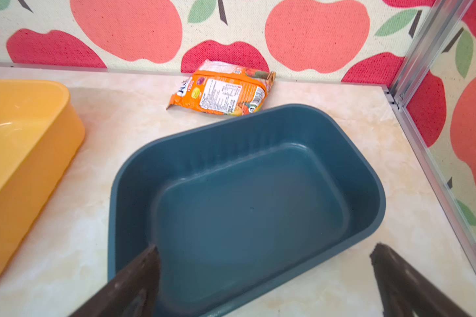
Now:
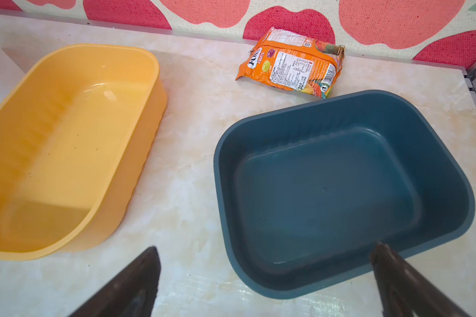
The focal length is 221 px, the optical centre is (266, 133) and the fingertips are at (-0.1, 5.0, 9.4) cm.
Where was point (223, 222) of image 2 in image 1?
[111, 258]
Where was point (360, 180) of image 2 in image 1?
[289, 194]
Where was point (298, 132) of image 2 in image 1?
[224, 153]
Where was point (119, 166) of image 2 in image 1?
out of view
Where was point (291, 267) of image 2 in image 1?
[209, 302]
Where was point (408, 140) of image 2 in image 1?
[330, 148]
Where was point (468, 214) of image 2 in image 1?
[379, 209]
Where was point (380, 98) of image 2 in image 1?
[299, 111]
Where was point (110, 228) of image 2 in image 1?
out of view
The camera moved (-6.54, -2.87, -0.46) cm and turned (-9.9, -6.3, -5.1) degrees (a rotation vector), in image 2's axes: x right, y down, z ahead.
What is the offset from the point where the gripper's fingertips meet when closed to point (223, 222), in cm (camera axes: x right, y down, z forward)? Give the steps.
Match in image 1: (111, 258)
Lens distortion: small
Without the rotation = (111, 258) rotated by (9.9, 6.3, 5.1) degrees = (146, 194)
Disparity in x = 146 - 223 = -77 px
Pixels from centre = 146 - 266 = -120 px
Depth = (focal length * move right - pixels from centre * move ahead) / disparity = (221 * (-6.54) - (-120) * (-0.46)) / (-77) = (-1445.34 - 55.2) / (-77) = -1500.54 / (-77) = 19.5 cm
Right of the camera ≈ -3.8 cm
Down from the camera ≈ 7.5 cm
Offset = (right, down, depth) - fingertips = (-3.8, 7.5, 19.5) - (-0.1, 5.0, 9.4) = (-3.7, 2.5, 10.1) cm
If I closed now, would that point be between the fingertips? no
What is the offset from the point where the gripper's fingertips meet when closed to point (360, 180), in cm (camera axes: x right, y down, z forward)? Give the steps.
Match in image 1: (289, 194)
Lens distortion: small
Without the rotation = (289, 194) rotated by (9.9, 6.3, 5.1) degrees = (309, 158)
Disparity in x = 309 - 360 = -51 px
Pixels from centre = 309 - 266 = 43 px
Depth = (focal length * move right - pixels from centre * move ahead) / disparity = (221 * (-6.54) - 43 * (-0.46)) / (-51) = (-1445.34 - (-19.78)) / (-51) = -1425.56 / (-51) = 28.0 cm
Right of the camera ≈ 11.9 cm
Down from the camera ≈ 5.6 cm
Offset = (right, down, depth) - fingertips = (11.9, 5.6, 28.0) - (-0.1, 5.0, 9.4) = (12.0, 0.6, 18.6) cm
If I closed now, would that point be between the fingertips? no
